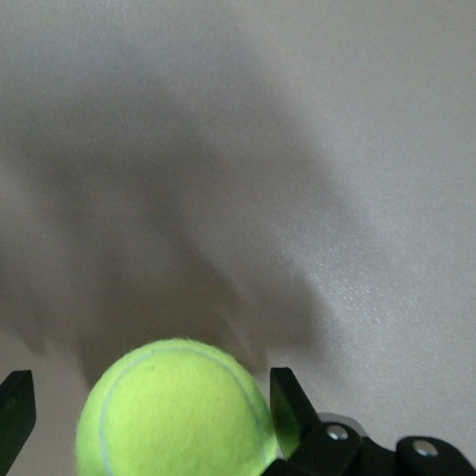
Question: how far left or right do the fingers have to go to be in line with the yellow-green tennis ball at x=177, y=418
Answer: right: 0.010 m

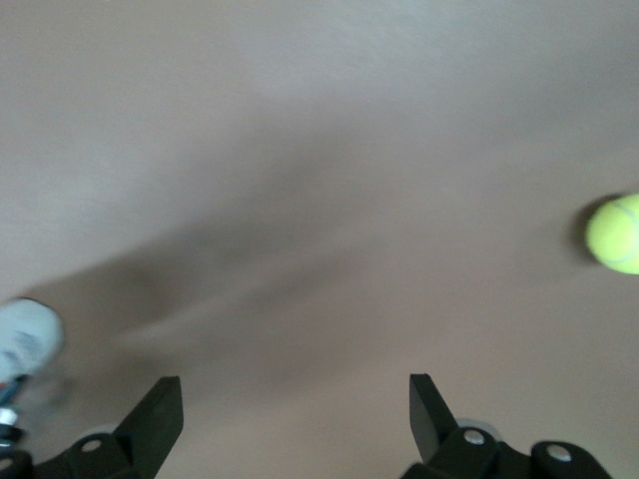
Question: how far left or right do the fingers have to go to be in line with the loose yellow felt tennis ball at x=614, y=232
(A) left: 0.249 m (B) right: 0.249 m
Answer: B

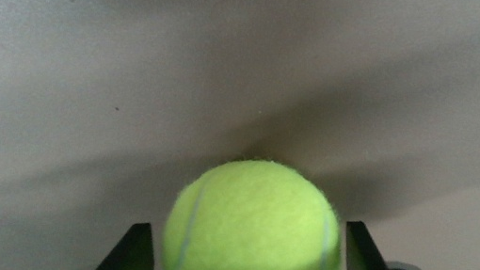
Question: how far left or right do the fingers have to go to be in line with the tennis ball at x=250, y=239
Answer: right: 0.003 m

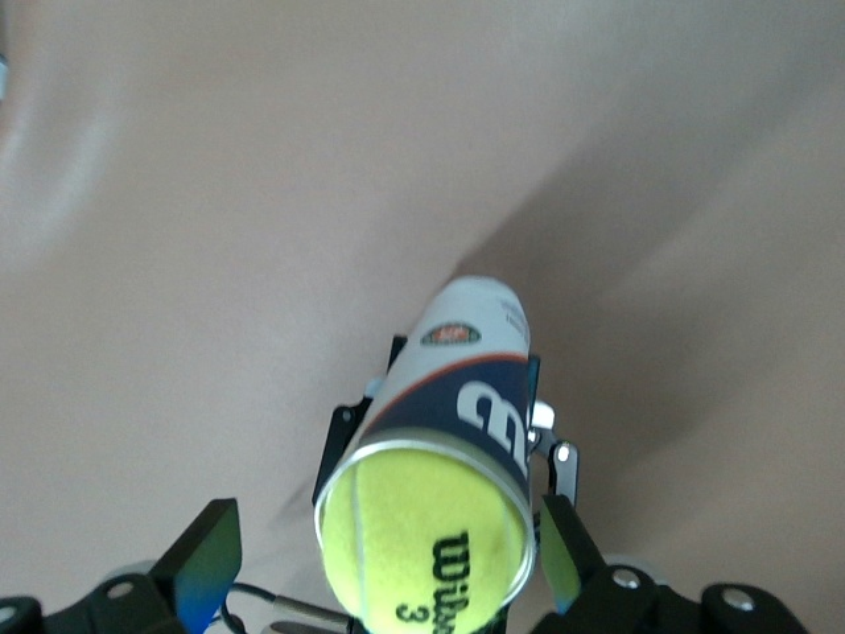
Question: how far left or right do the fingers have to go to be in line with the ball at x=429, y=547
Answer: right: 0.012 m

